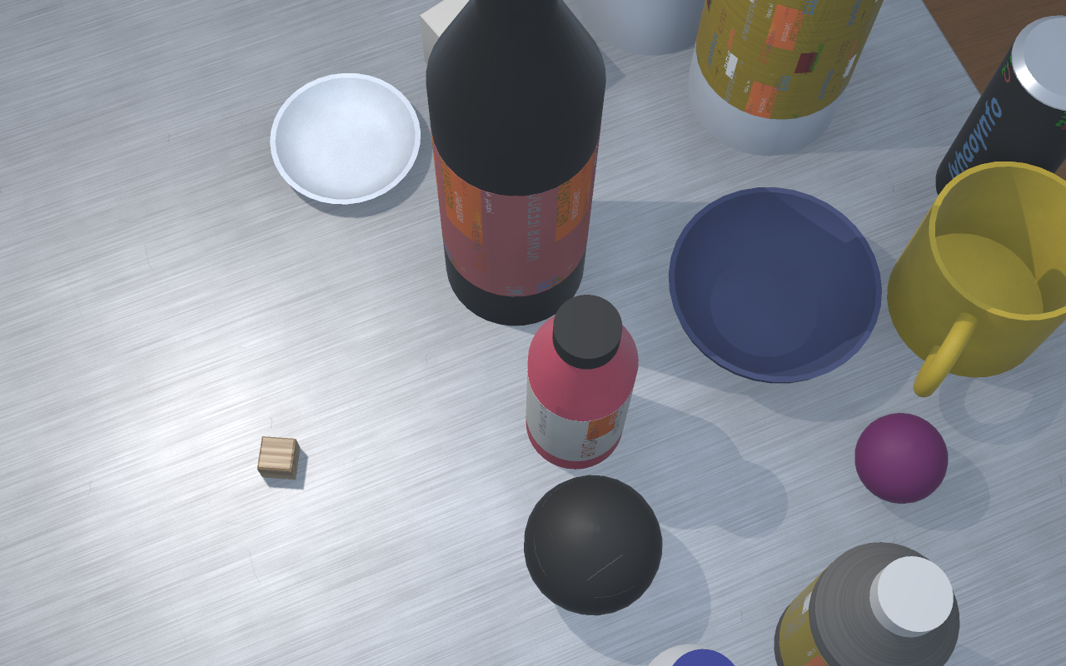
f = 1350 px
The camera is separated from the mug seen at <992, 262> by 0.742 metres.
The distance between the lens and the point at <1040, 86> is 0.633 metres.
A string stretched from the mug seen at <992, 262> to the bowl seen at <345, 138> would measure 0.366 metres.
